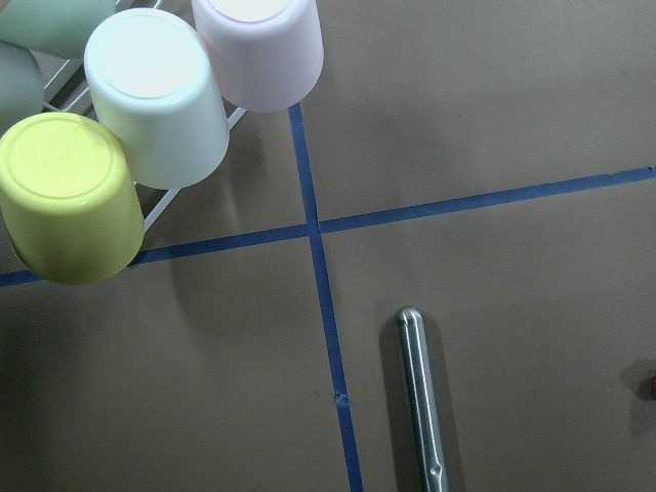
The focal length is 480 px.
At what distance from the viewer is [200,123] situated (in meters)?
0.248

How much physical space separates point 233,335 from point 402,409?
0.469ft

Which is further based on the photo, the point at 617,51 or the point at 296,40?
the point at 617,51

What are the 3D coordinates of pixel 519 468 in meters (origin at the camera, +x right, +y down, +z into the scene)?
(0.146, 0.169, 0.365)

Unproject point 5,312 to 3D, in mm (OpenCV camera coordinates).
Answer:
(-256, 50, 376)

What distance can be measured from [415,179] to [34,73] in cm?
26.9

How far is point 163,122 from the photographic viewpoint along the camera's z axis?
9.14 inches

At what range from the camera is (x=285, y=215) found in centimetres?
37.3

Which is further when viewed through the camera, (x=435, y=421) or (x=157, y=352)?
(x=157, y=352)

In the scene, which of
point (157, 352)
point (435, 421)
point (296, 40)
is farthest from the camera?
point (157, 352)

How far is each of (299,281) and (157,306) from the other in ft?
0.373

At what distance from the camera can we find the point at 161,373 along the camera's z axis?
373 mm

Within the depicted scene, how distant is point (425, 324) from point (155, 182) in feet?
0.723

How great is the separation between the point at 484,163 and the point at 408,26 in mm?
123

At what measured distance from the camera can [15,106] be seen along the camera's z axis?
29.0 cm

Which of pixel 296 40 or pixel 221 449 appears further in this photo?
pixel 221 449

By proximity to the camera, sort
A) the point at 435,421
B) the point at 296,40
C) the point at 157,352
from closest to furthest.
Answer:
the point at 296,40 < the point at 435,421 < the point at 157,352

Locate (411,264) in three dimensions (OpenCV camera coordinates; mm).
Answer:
(65, 12, 370)

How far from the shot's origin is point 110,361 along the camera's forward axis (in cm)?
37.4

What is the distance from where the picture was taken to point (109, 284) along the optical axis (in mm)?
375

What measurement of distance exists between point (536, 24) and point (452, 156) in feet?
0.404

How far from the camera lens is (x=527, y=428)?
36.5 centimetres

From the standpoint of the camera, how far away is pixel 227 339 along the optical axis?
0.372 m
